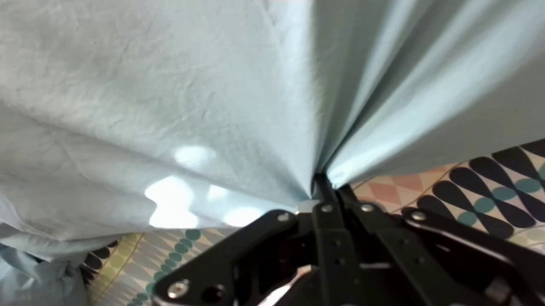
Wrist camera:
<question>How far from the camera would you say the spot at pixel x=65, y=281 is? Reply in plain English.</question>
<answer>0.370 meters.</answer>
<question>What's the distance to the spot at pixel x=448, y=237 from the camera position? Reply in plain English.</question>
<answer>Approximately 0.108 meters.</answer>
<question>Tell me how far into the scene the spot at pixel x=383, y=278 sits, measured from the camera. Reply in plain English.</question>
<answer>Close to 0.091 meters.</answer>
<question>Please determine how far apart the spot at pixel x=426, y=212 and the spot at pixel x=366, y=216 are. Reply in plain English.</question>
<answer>About 0.024 meters.</answer>
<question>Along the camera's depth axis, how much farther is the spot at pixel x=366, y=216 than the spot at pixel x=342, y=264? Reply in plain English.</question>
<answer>0.034 meters more distance.</answer>
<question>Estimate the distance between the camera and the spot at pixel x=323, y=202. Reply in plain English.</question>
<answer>Around 0.133 meters.</answer>
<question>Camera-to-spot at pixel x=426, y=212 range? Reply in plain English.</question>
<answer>It's roughly 0.123 meters from the lens.</answer>
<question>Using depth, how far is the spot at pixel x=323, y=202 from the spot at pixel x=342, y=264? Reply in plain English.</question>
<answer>Roughly 0.046 meters.</answer>
